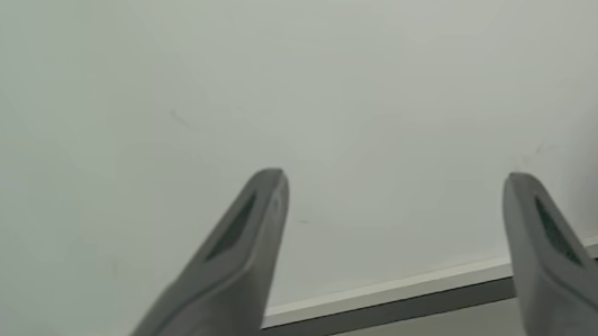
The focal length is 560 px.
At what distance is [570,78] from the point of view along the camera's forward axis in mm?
543

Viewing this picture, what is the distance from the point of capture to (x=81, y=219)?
0.779 m

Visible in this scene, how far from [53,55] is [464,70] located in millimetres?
451

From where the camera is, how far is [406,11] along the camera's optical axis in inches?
21.39

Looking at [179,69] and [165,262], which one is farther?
[165,262]

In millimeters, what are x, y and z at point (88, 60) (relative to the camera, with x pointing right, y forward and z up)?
(-229, 646, 120)

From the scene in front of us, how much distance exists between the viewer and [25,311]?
2.956 ft

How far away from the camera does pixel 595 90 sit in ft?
1.789

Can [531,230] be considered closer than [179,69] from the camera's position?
Yes

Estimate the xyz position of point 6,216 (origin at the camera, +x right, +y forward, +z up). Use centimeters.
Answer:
(-38.4, 79.7, -6.3)

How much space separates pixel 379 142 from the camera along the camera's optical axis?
631 millimetres

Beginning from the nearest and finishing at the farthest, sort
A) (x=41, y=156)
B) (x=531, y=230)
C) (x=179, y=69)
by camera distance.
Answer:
(x=531, y=230) → (x=179, y=69) → (x=41, y=156)

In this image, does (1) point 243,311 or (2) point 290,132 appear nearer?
(1) point 243,311

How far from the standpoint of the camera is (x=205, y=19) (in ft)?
1.941

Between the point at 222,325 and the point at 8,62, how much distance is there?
26.54 inches

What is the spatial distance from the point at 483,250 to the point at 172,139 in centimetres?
41.0

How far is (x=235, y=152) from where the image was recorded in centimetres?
67.5

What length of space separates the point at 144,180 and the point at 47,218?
6.28 inches

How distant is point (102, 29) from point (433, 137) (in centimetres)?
37.6

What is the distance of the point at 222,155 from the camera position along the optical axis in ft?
2.237

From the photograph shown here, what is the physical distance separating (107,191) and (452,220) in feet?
1.432

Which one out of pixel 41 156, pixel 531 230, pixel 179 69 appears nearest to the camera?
pixel 531 230

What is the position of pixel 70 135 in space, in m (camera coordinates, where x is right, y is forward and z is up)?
(-0.269, 0.706, 0.040)
